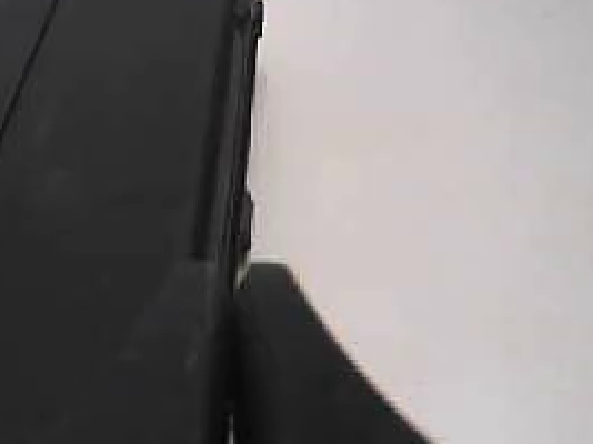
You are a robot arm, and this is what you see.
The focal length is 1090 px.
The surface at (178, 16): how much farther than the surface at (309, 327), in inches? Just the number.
11.9
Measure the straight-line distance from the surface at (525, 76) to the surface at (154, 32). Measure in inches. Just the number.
6.2
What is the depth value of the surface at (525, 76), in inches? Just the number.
18.0
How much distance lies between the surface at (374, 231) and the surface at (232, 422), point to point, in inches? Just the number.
11.5
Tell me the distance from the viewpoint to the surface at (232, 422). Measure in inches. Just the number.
4.1
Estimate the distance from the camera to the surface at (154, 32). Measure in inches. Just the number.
15.6
